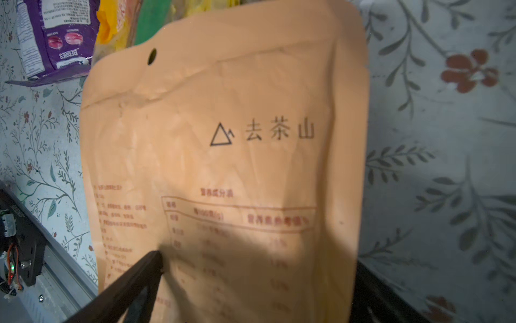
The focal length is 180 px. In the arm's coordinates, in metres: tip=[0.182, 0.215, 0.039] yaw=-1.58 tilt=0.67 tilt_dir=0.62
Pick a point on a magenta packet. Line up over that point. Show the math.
Magenta packet: pixel (56, 25)
Going straight down, the gripper lands at: (246, 261)
Error right in the image ≈ -0.212 m
Error up in the image ≈ 0.185 m
Image right, in the arm's axes = (cos(yaw), sin(yaw)) = (cos(-1.58), sin(-1.58)) = (-0.009, -1.000)
Image up, in the arm's axes = (-sin(yaw), cos(yaw)) = (1.000, -0.009)
Move = error right × image right + error up × image up = -0.212 × (-0.009, -1.000) + 0.185 × (1.000, -0.009) = (0.187, 0.210) m
Goal = tip + move = (0.182, 0.215) + (0.187, 0.210) = (0.369, 0.425) m
Length of the move = √(0.187² + 0.210²) = 0.281 m
Lined up before the move (within 0.02 m)? 0.281 ≥ 0.02, so no
